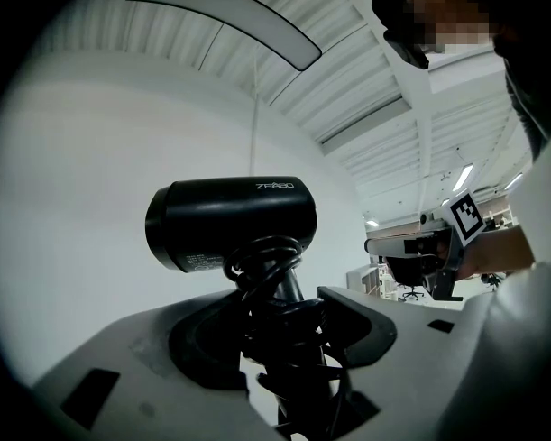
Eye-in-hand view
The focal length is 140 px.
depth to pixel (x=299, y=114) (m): 1.23
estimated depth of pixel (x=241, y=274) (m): 0.10
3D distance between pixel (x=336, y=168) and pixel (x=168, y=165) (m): 1.90
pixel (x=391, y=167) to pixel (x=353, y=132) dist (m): 1.24
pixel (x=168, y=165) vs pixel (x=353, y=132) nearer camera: pixel (x=168, y=165)
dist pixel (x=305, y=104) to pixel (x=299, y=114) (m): 0.13
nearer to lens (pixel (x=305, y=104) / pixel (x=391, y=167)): pixel (x=305, y=104)
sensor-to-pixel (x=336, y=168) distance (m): 1.75
